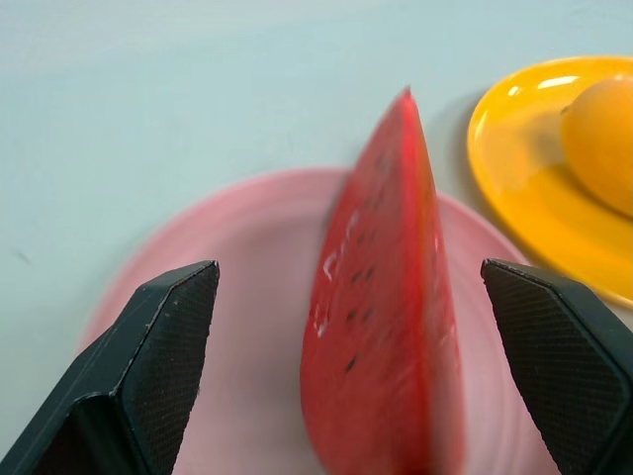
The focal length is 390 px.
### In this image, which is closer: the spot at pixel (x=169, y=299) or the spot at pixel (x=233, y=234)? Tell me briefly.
Should be the spot at pixel (x=169, y=299).

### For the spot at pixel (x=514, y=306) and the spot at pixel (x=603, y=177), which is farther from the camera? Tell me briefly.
the spot at pixel (x=603, y=177)

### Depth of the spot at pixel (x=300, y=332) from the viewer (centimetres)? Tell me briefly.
Roughly 18.2 cm.

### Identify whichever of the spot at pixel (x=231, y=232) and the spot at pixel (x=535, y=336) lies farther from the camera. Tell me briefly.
Looks like the spot at pixel (x=231, y=232).

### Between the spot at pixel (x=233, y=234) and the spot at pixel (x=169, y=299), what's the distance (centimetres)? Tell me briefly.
14.1 cm

